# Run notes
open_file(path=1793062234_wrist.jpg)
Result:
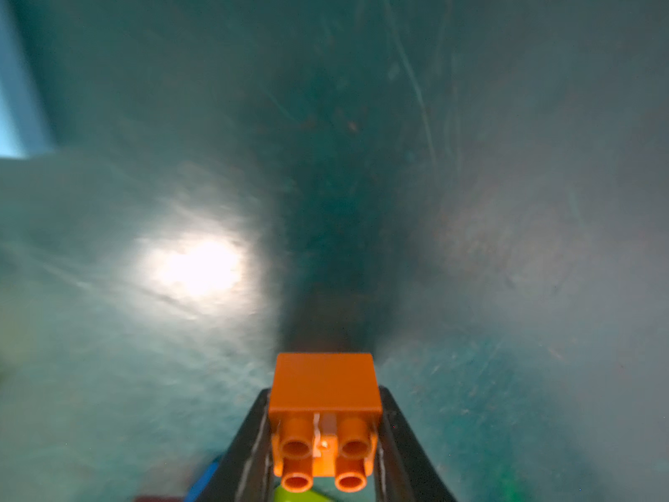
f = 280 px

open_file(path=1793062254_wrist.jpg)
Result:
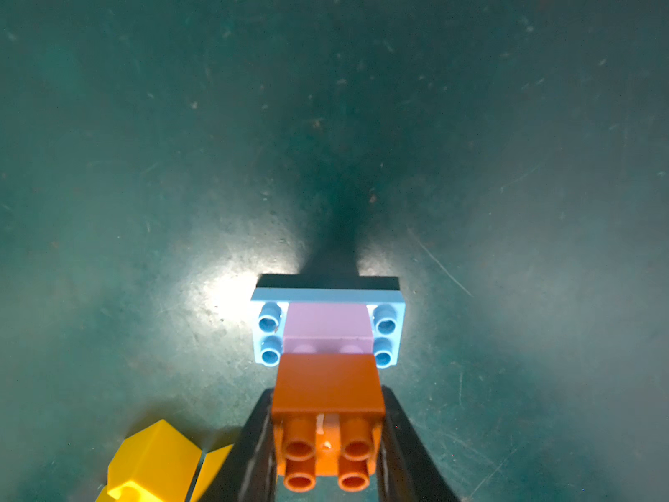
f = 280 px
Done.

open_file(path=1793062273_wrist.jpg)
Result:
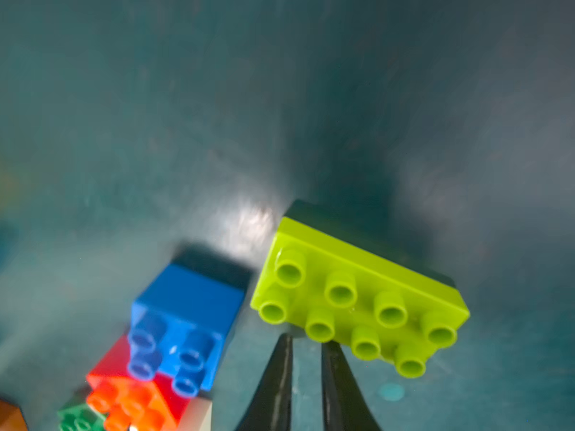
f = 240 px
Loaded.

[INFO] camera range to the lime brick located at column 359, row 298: 72 mm
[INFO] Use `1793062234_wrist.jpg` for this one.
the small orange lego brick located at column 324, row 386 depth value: 84 mm
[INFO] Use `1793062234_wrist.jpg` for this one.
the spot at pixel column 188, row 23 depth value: 61 mm
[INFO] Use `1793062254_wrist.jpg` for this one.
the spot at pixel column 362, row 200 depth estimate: 108 mm
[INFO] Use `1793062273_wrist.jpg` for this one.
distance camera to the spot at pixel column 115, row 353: 111 mm
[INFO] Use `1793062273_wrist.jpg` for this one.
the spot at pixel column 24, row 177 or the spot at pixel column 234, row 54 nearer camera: the spot at pixel column 234, row 54
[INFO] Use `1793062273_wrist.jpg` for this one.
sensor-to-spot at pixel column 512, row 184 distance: 62 mm
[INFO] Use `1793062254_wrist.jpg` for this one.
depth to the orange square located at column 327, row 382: 84 mm
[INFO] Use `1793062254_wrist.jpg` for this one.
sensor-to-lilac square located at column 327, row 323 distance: 101 mm
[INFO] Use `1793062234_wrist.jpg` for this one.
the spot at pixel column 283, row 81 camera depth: 68 mm
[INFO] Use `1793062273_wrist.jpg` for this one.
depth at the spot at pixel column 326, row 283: 68 mm
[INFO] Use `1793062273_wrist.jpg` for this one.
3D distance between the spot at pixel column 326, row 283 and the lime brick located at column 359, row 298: 12 mm
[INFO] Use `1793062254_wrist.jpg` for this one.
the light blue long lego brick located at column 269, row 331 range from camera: 113 mm
